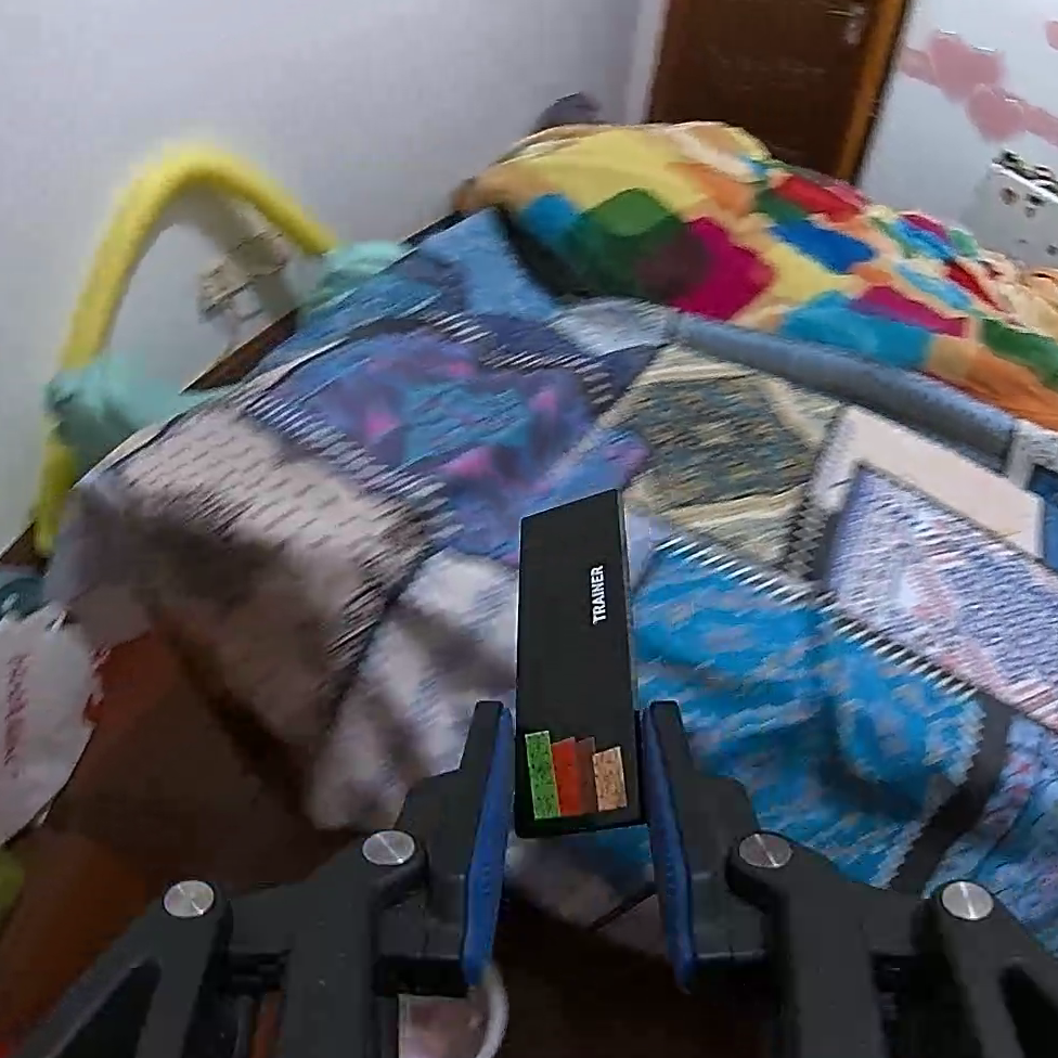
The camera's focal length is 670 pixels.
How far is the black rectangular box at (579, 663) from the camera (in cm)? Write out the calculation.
Real span ≈ 2.1 cm
Opposite edges: (517, 667), (631, 661)
Span in pixels = √((631 − 517)² + (667 − 661)²) = 114 px
Distance from the camera = focal length × real span ÷ span in pixels = 670 × 2.1 ÷ 114 = 12.3 cm
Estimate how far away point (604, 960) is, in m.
0.643
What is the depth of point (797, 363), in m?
0.664
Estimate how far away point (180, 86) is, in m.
0.707
